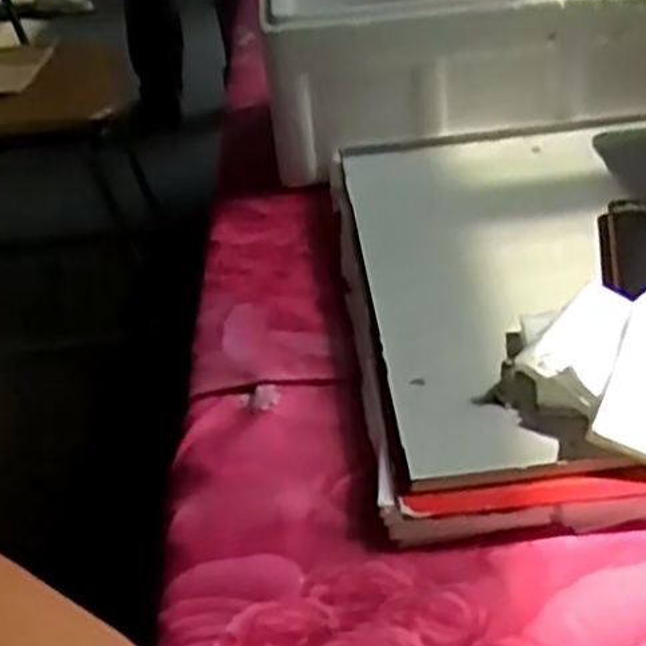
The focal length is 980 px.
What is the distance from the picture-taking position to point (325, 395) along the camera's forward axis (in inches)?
24.82

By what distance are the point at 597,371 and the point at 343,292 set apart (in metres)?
0.242

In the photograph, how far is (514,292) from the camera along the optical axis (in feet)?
2.057

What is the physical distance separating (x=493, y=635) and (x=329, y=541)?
10.6cm

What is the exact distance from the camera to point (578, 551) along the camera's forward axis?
1.627ft

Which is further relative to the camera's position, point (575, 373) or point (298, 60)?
point (298, 60)

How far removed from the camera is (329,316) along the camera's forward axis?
702mm

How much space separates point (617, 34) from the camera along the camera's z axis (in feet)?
2.631

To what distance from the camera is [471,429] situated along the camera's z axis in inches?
22.08

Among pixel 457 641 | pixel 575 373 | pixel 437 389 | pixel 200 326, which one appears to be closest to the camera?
pixel 457 641

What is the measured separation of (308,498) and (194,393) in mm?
155

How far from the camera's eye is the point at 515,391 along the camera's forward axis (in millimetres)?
558

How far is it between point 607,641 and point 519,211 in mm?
362

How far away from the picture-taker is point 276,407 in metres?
0.625

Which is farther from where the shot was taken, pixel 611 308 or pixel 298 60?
pixel 298 60

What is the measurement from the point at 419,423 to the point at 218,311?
9.35 inches

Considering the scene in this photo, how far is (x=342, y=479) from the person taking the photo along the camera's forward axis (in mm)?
560

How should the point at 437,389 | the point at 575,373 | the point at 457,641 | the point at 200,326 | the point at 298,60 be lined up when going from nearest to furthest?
the point at 457,641 < the point at 575,373 < the point at 437,389 < the point at 200,326 < the point at 298,60

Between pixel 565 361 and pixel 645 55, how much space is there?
0.402 meters

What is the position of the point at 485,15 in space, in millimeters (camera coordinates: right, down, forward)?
(125, -237, 759)

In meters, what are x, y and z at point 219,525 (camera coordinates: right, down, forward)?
(-0.058, 0.114, 0.548)

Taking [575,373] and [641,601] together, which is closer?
[641,601]

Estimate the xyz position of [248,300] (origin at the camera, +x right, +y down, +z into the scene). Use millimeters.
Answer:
(-57, -17, 761)
